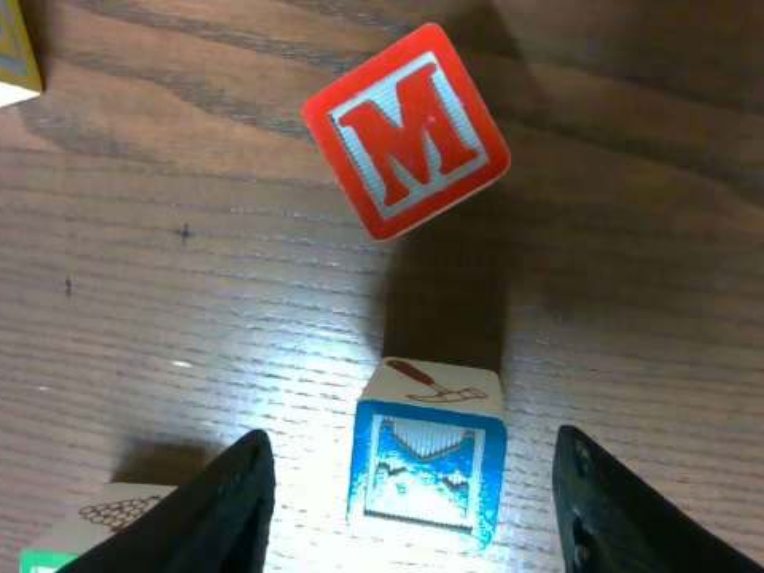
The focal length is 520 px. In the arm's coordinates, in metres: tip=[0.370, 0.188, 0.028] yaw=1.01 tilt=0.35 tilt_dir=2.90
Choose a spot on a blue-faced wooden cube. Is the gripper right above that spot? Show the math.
Blue-faced wooden cube: at (428, 435)
Where the gripper would land: (407, 456)
Offset right in the image ≈ 0.004 m
Offset up in the image ≈ 0.005 m
Image right, in the arm's axes = (cos(yaw), sin(yaw)) = (cos(1.01), sin(1.01)) = (0.532, 0.847)
Image up, in the arm's axes = (-sin(yaw), cos(yaw)) = (-0.847, 0.532)
Move = offset right * image right + offset up * image up = 0.004 * (0.532, 0.847) + 0.005 * (-0.847, 0.532) = (-0.002, 0.006) m
Goal = tip + move = (0.370, 0.188) + (-0.002, 0.006) = (0.368, 0.194) m
Length of the move = sqrt((-0.002)^2 + 0.006^2) = 0.006 m
Lined up (within 0.02 m)? 0.006 < 0.02, so yes
